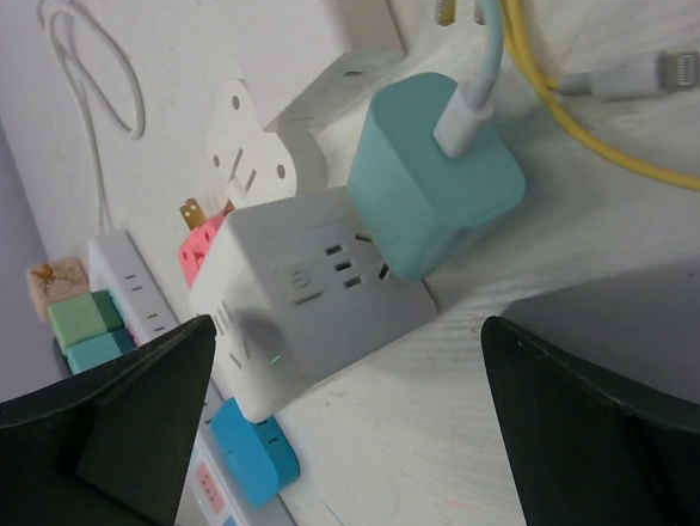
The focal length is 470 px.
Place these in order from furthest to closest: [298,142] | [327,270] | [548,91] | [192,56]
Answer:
[192,56]
[298,142]
[327,270]
[548,91]

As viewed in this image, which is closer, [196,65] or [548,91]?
[548,91]

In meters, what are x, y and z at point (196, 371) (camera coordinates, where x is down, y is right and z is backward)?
(0.031, -0.043, -0.132)

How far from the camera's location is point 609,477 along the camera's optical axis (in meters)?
0.076

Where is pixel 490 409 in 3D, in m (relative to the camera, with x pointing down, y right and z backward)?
(0.051, 0.049, -0.162)

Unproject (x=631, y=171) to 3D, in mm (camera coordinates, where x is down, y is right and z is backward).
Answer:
(-22, 67, -111)

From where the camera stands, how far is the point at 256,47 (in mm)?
160

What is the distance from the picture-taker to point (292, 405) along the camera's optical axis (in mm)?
269

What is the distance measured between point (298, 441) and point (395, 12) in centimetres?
22.9

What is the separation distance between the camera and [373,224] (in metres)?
0.135

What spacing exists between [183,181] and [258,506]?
0.217 metres

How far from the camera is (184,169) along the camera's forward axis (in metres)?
0.292

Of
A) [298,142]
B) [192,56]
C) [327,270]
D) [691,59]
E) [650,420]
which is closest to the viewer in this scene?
[650,420]

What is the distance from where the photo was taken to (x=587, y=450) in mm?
83

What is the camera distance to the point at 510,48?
0.123 meters

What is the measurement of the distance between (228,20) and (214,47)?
0.226ft

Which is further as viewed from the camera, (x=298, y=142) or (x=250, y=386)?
(x=298, y=142)

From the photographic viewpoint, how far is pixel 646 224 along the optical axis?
0.111m

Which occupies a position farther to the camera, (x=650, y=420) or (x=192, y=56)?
(x=192, y=56)

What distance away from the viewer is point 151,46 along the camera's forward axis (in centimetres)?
28.2

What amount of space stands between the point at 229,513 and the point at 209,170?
0.229 meters

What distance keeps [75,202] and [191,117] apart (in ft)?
1.091

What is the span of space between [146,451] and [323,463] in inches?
6.95
